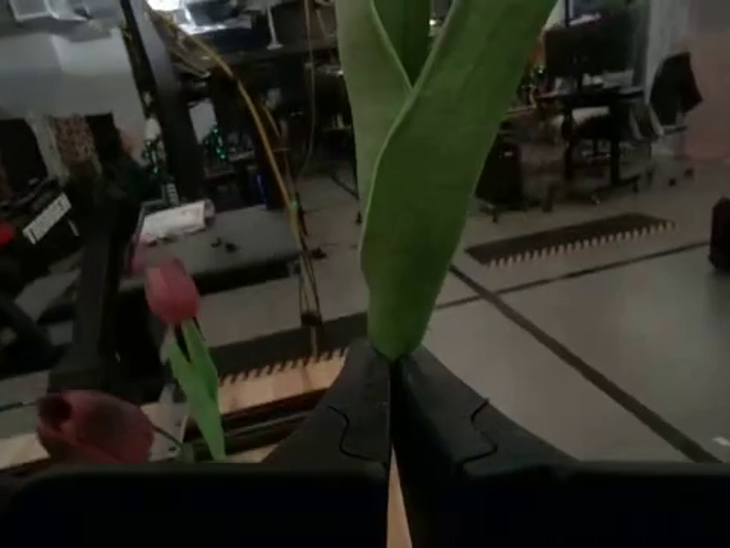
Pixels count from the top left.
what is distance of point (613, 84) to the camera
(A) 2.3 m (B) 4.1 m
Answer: B
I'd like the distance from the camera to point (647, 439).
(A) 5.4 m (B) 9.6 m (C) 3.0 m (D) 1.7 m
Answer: D
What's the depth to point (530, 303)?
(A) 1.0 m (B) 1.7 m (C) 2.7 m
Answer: C
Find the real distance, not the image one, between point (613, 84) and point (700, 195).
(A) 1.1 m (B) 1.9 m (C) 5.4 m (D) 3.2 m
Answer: A
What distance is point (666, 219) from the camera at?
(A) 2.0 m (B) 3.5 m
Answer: B
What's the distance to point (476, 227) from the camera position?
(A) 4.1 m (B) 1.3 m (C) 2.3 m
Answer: A
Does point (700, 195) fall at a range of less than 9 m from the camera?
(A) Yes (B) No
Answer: A
